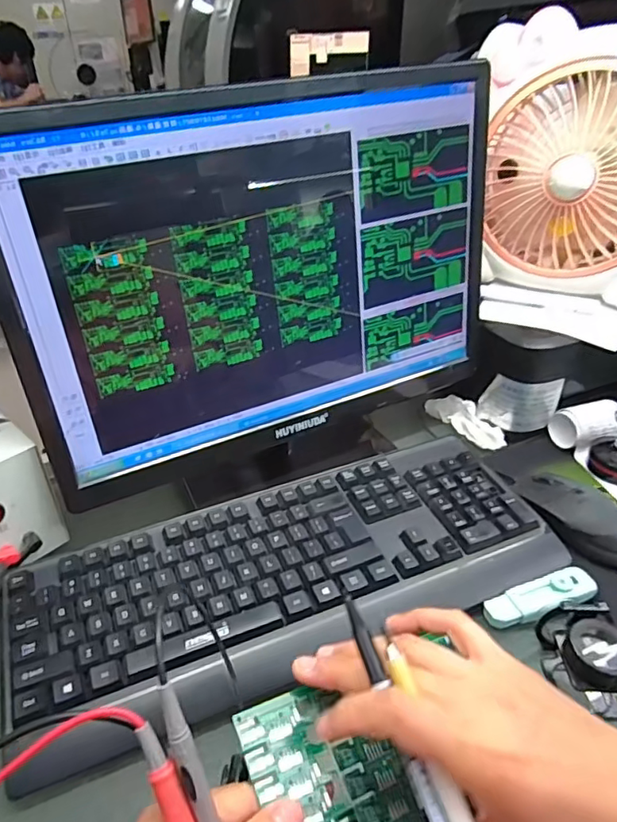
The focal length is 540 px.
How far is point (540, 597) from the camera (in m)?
0.409
